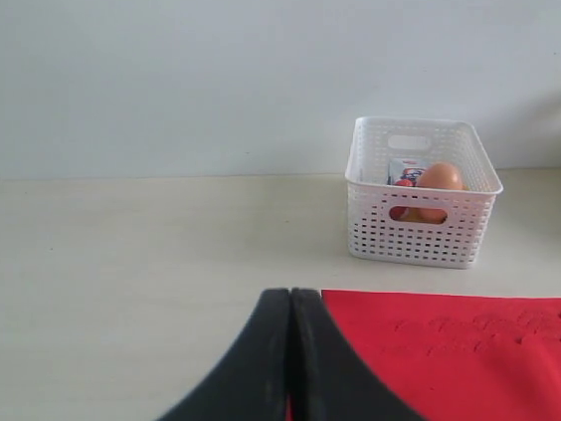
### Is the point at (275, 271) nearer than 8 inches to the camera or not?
No.

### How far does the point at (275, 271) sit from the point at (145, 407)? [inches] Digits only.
7.2

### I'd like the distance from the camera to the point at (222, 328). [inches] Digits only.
16.5

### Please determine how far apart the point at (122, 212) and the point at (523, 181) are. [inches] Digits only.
20.8

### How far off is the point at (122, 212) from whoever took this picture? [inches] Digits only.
23.6

